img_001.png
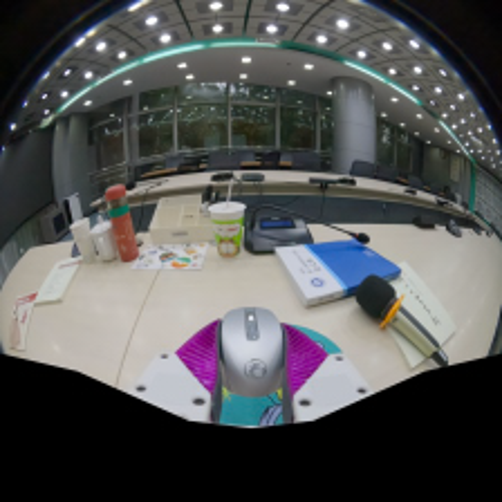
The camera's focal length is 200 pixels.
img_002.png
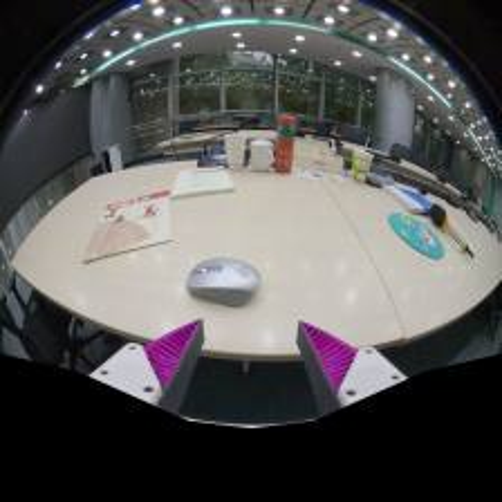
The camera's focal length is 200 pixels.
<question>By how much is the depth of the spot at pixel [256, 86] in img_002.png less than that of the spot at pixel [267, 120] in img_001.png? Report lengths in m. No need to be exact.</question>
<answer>0.72</answer>
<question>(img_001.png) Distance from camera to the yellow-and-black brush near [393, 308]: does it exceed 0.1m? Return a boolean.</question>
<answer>true</answer>
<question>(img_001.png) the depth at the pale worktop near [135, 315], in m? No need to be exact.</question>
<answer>0.33</answer>
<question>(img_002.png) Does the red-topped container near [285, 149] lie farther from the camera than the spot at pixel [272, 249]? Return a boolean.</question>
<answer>true</answer>
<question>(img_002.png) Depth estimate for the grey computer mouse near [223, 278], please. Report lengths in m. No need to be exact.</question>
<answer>0.24</answer>
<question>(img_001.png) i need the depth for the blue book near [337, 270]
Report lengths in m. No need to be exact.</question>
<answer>0.42</answer>
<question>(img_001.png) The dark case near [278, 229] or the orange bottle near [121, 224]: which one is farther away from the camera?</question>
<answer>dark case</answer>
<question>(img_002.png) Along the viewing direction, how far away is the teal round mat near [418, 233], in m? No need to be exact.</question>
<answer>0.40</answer>
